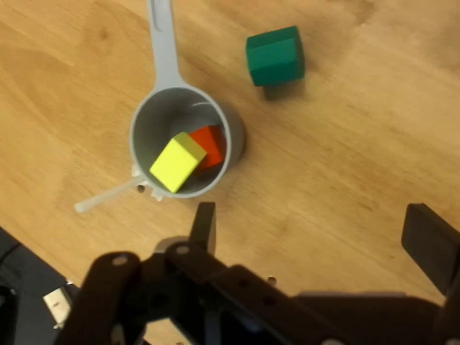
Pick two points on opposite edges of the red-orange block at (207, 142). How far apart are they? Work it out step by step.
True size ~ 3.3 cm
Endpoints: (204, 126), (212, 165)
Apparent size = sqrt((212 - 204)**2 + (165 - 126)**2) = 40 px
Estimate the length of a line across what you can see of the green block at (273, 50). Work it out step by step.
True size ~ 3.8 cm
Endpoints: (269, 31), (281, 82)
Apparent size = sqrt((281 - 269)**2 + (82 - 31)**2) = 52 px
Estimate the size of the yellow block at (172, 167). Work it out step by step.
True size ~ 4.2 cm
Endpoints: (161, 182), (193, 140)
Apparent size = sqrt((193 - 161)**2 + (182 - 140)**2) = 53 px
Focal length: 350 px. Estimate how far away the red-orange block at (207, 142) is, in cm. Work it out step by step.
Distance from the camera = focal length * true size / apparent size = 350 * 3.3 / 40 = 28.9 cm
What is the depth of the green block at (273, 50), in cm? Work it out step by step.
Distance from the camera = focal length * true size / apparent size = 350 * 3.8 / 52 = 25.6 cm
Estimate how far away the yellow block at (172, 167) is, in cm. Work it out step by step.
Distance from the camera = focal length * true size / apparent size = 350 * 4.2 / 53 = 27.7 cm
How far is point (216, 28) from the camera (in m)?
0.30
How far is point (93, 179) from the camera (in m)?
0.37
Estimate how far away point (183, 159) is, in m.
0.27
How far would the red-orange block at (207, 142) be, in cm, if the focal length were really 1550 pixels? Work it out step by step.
Distance from the camera = focal length * true size / apparent size = 1550 * 3.3 / 40 = 127.9 cm
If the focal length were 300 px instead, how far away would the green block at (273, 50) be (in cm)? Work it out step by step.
Distance from the camera = focal length * true size / apparent size = 300 * 3.8 / 52 = 21.9 cm
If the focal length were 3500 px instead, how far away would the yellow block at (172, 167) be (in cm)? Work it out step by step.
Distance from the camera = focal length * true size / apparent size = 3500 * 4.2 / 53 = 277.4 cm
